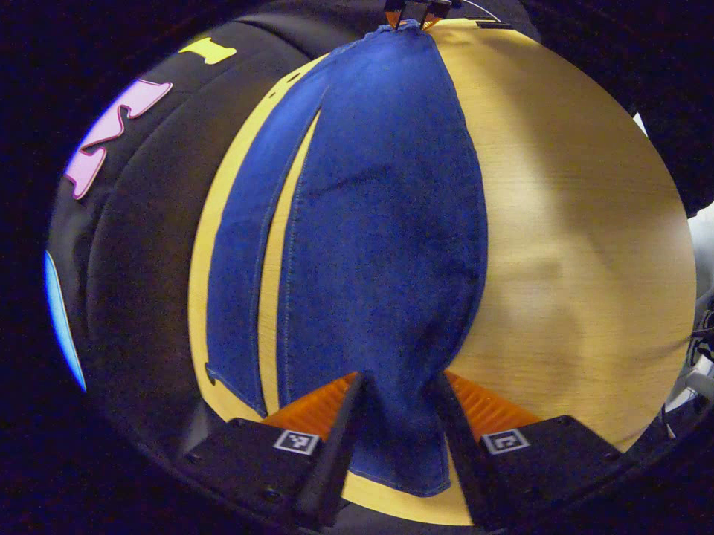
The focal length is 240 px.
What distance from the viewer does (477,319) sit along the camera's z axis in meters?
0.124

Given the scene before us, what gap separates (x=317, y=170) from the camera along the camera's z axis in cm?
22.4

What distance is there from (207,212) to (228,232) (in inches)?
7.36

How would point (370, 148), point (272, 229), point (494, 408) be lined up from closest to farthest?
point (494, 408)
point (370, 148)
point (272, 229)

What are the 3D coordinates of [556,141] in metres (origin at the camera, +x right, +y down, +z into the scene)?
(0.135, -0.107, 0.101)

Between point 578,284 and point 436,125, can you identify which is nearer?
point 578,284

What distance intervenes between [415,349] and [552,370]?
90 mm

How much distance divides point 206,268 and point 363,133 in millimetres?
373

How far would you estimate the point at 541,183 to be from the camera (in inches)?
4.27

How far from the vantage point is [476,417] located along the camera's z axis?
0.070 m

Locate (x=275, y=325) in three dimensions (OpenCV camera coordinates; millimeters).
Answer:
(-83, 64, 222)

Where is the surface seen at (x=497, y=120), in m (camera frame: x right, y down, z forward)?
(0.102, -0.135, 0.128)

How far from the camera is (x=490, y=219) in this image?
0.127m

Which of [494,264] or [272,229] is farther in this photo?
[272,229]

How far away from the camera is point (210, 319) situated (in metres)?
0.339

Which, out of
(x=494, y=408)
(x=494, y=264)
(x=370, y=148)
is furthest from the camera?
(x=370, y=148)

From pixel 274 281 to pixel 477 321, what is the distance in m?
0.192

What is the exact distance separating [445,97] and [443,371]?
0.253 m

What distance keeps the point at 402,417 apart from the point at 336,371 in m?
0.064

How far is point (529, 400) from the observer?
9.5cm

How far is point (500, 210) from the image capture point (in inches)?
4.88

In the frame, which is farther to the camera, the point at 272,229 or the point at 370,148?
the point at 272,229

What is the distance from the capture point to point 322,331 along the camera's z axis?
0.594 feet
